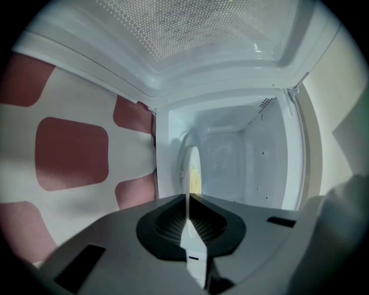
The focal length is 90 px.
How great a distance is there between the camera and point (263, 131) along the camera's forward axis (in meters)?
0.15

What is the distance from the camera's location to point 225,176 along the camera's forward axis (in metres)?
0.33

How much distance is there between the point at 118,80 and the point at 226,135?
36.2 cm

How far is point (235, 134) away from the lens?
325 mm

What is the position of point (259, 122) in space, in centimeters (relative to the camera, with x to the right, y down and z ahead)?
(17.2, -5.9, 16.6)

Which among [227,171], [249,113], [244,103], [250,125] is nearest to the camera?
[244,103]

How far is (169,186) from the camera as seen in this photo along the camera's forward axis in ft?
0.46

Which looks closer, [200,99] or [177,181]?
[200,99]

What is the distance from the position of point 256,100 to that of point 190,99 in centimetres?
10.3

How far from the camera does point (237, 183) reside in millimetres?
310

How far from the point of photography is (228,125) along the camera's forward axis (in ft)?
0.97

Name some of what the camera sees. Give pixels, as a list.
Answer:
- plate (194, 164)

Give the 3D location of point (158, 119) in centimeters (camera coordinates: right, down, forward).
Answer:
(-4.8, -5.1, 15.4)

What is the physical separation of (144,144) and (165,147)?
4.0 cm

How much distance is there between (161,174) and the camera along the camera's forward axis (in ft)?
0.47

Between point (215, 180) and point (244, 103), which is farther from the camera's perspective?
point (215, 180)

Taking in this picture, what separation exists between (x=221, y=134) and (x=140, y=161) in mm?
314

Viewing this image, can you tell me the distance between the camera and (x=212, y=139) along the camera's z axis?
0.36 m
